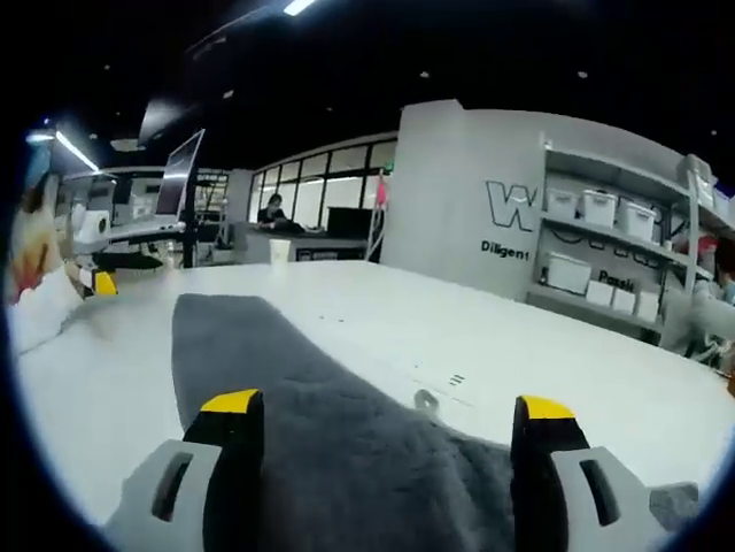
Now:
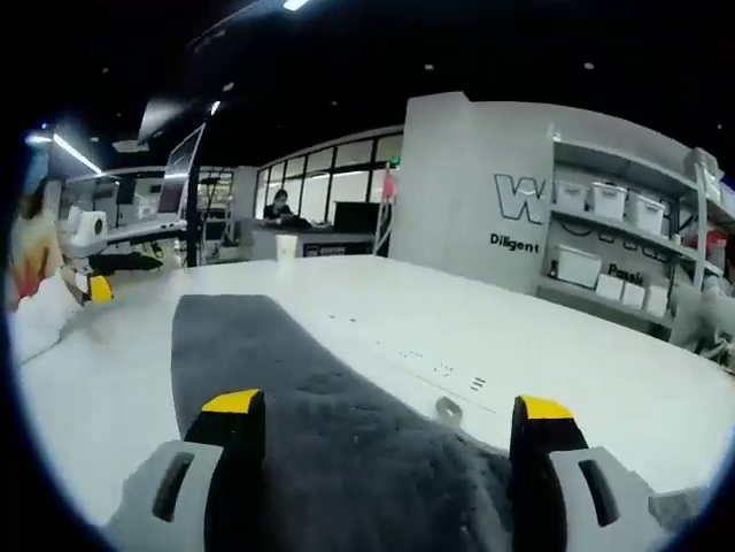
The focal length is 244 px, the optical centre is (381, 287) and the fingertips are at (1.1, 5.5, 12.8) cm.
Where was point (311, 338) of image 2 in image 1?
[305, 338]
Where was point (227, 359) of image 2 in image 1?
[224, 357]
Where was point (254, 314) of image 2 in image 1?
[249, 314]
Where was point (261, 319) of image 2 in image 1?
[255, 319]
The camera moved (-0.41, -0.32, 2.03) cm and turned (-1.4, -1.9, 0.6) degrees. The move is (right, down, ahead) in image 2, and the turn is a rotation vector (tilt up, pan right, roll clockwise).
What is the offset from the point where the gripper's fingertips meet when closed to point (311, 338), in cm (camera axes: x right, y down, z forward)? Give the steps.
Match in image 1: (305, 338)
Lens distortion: small
Without the rotation = (305, 338) rotated by (1.4, 1.9, -0.6) degrees = (315, 332)
Shift in y = 332 - 338 = -6 px, too small to triangulate
Depth ~ 27.7 cm
Right of the camera ~ -8.2 cm
Down from the camera ~ 6.0 cm
Offset = (right, down, depth) - fingertips = (-8.2, 6.0, 27.7) - (1.1, 5.5, 12.8) = (-9.3, 0.5, 14.9) cm
Is that point where the fingertips would close? no
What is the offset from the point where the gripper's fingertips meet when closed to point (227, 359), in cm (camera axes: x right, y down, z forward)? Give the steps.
Match in image 1: (224, 357)
Lens distortion: too large to triangulate
Depth ~ 20.1 cm
Right of the camera ~ -15.3 cm
Down from the camera ~ 7.1 cm
Offset = (right, down, depth) - fingertips = (-15.3, 7.1, 20.1) - (1.1, 5.5, 12.8) = (-16.4, 1.6, 7.3) cm
Is that point where the fingertips would close? no
